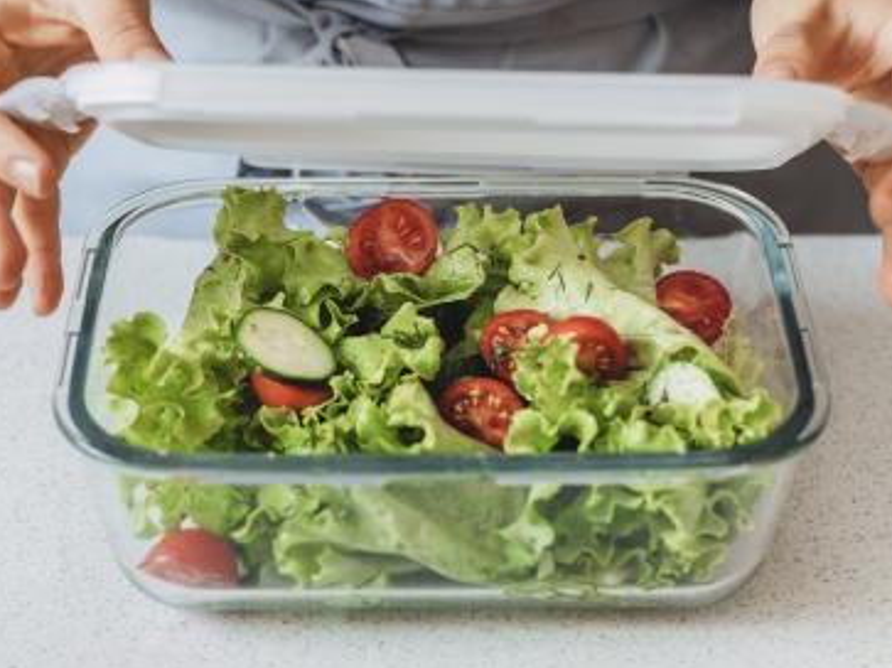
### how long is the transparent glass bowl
0.222 m.

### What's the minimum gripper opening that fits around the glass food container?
0.206 m.

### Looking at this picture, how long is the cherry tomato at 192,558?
0.026 m.

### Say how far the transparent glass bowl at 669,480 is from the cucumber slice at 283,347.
0.123 m.

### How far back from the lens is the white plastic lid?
0.583 m.

